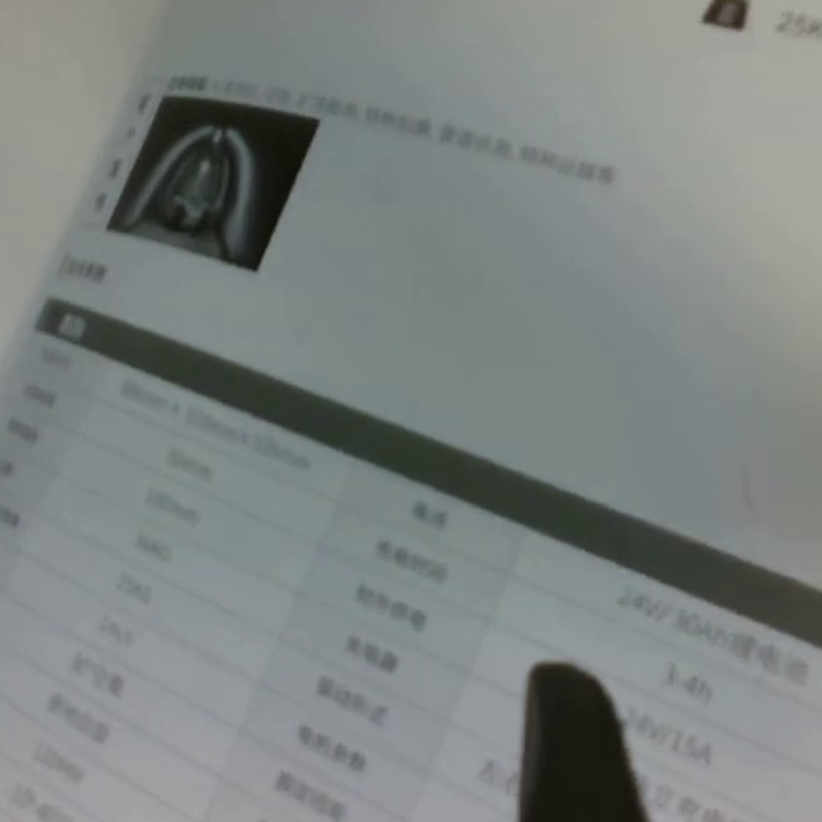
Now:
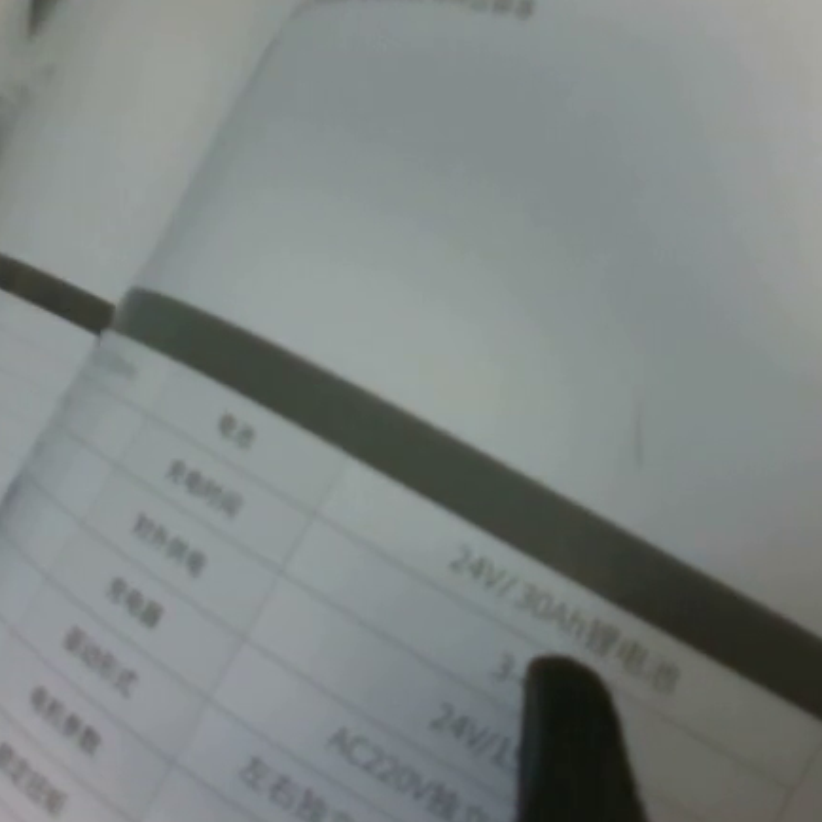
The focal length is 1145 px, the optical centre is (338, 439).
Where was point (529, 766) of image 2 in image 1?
on the gripper
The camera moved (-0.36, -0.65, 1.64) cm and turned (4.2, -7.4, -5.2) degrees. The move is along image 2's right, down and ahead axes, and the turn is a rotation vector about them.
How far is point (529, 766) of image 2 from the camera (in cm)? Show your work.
Match in image 1: it moves with the camera, so can't triangulate
Depth by eye ≈ 9.5 cm
